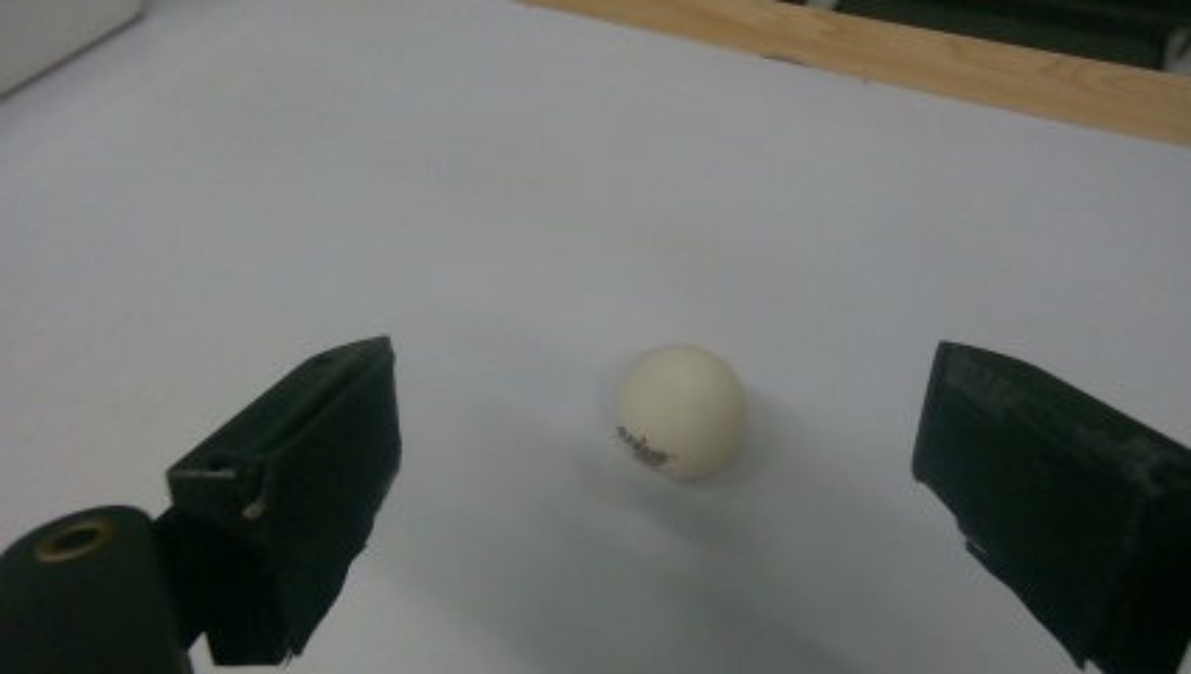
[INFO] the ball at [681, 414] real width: 4cm
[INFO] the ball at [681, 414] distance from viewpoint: 17cm
